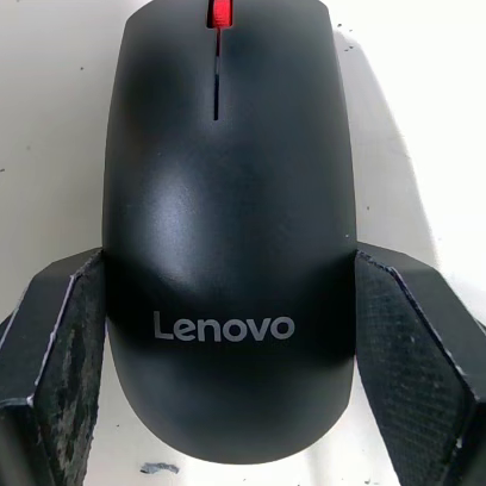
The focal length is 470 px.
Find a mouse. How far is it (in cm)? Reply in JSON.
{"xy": [230, 212], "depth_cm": 8.6}
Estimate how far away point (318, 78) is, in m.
0.100
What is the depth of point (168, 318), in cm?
8.4
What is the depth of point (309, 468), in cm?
11.2
